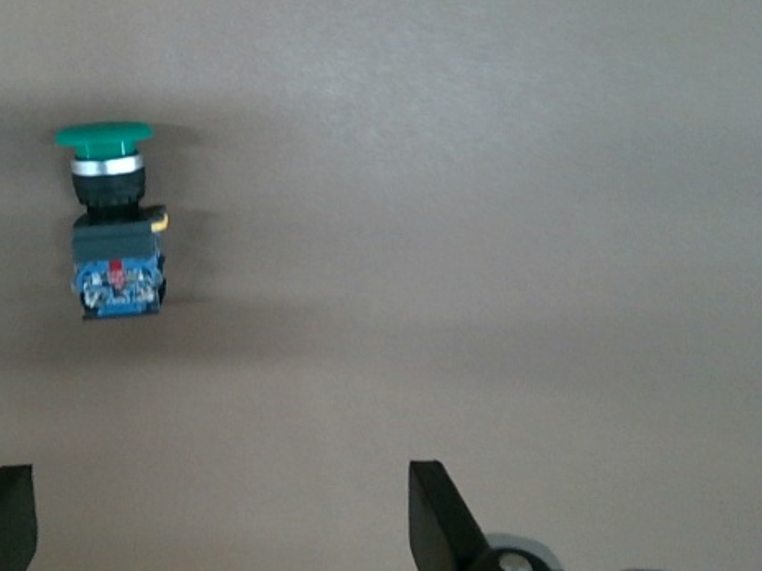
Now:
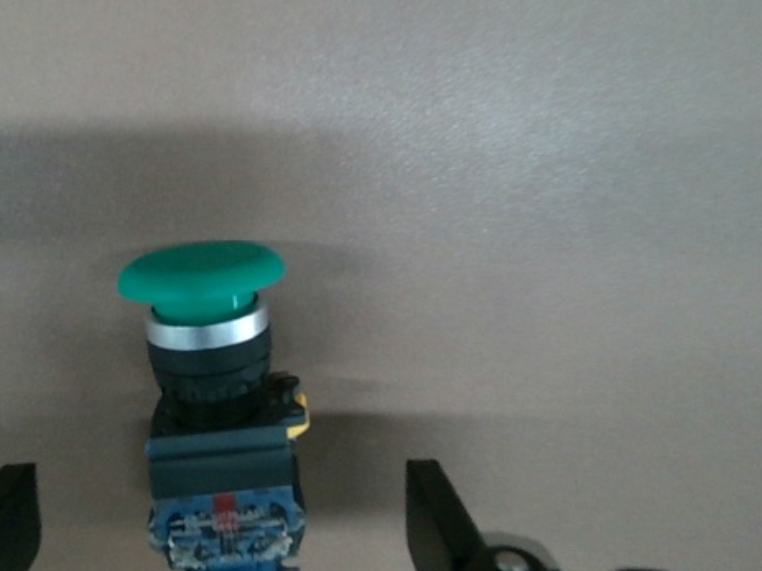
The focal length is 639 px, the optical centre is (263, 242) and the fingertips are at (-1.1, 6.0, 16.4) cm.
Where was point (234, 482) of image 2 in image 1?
[121, 254]
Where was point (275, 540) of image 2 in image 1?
[145, 289]
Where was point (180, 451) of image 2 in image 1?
[89, 235]
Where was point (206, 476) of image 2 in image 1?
[104, 249]
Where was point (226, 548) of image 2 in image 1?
[116, 294]
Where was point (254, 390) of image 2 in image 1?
[133, 202]
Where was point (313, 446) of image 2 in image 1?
[173, 253]
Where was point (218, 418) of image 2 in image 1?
[111, 216]
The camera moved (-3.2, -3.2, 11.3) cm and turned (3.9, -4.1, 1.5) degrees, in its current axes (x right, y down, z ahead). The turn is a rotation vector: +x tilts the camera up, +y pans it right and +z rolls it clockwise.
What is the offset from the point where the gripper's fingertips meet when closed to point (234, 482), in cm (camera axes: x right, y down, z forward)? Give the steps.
Match in image 1: (121, 254)
Lens distortion: small
With the camera's turn undone = (121, 254) rotated by (-3.9, 4.1, -1.5) degrees = (169, 300)
Shift in y = 300 - 482 = -182 px
Pixels from centre = 300 - 242 = 58 px
Depth = (focal length · move down - pixels from centre · move ahead) / shift = (639 · (-3.2) - 58 · 11.3) / (-182) = (-2044.8 - 655.4) / (-182) = -2700.2 / (-182) = 14.8 cm
Right of the camera = (x - centre x) · depth / focal length = (234 - 263) · 14.8 / 639 = -0.7 cm
Down from the camera = (y - centre y) · depth / focal length = (482 - 242) · 14.8 / 639 = 5.6 cm
Offset = (right, down, depth) - fingertips = (-0.7, 5.6, 14.8) - (-1.1, 6.0, 16.4) = (0.4, -0.4, -1.6) cm
If I closed now, would that point be between the fingertips? yes
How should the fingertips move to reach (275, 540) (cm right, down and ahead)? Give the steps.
Match in image 1: (145, 289)
Lens distortion: small
With the camera's turn undone = (145, 289) rotated by (-3.9, 4.1, -1.5) degrees = (193, 335)
Shift in y = 335 - 540 = -205 px
Pixels from centre = 335 - 242 = 93 px
Depth = (focal length · move down - pixels from centre · move ahead) / shift = (639 · (-3.2) - 93 · 11.3) / (-205) = (-2044.8 - 1050.9) / (-205) = -3095.7 / (-205) = 15.1 cm
Right of the camera = (x - centre x) · depth / focal length = (275 - 263) · 15.1 / 639 = 0.3 cm
Down from the camera = (y - centre y) · depth / focal length = (540 - 242) · 15.1 / 639 = 7.0 cm
Offset = (right, down, depth) - fingertips = (0.3, 7.0, 15.1) - (-1.1, 6.0, 16.4) = (1.4, 1.0, -1.3) cm
If I closed now, would that point be between the fingertips? yes
